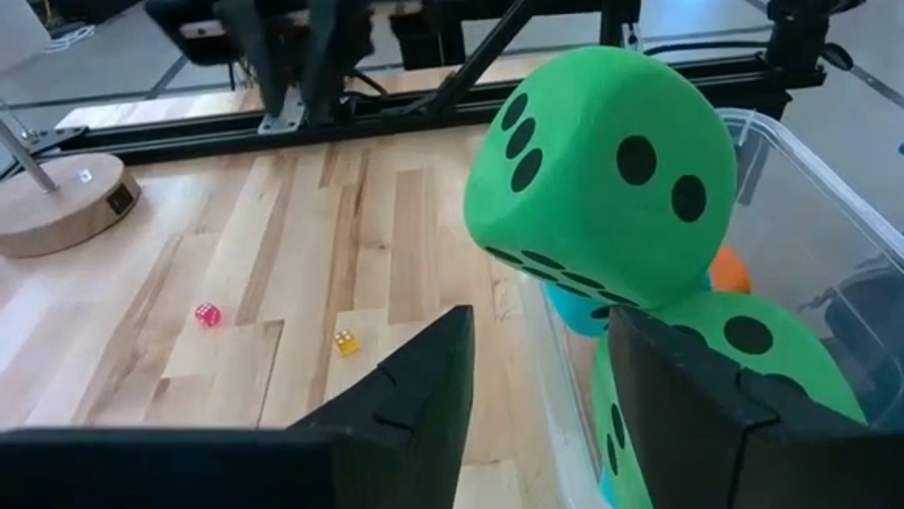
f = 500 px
(1) Are my finger tips less than 23 inches off from the tiny yellow die at (348, 345)? True or false?
Solution: True.
(2) The foam dice at (598, 197) right of the gripper? True or false?
Solution: True.
(3) Determine the vertical component, in the gripper camera image, of the bin at (898, 324)'s offset from the gripper's pointing line. (Unit: inches)
Solution: down: 2.6
(4) For the foam dice at (598, 197), give the up-or-down offset from the gripper's boresight in the wrist image. (Unit: inches)
Solution: up: 0.5
(5) Along the tool's pointing axis, how far past the tip is the foam dice at (598, 197) in inches? Just the number.
Solution: 2.3
(6) Is the gripper to the left of the bin at (898, 324) in the image? True or false?
Solution: True.
(7) find the forward offset of the bin at (898, 324) from the fingertips along the gripper's pointing direction
(Unit: inches) Just the number.
Solution: 4.5
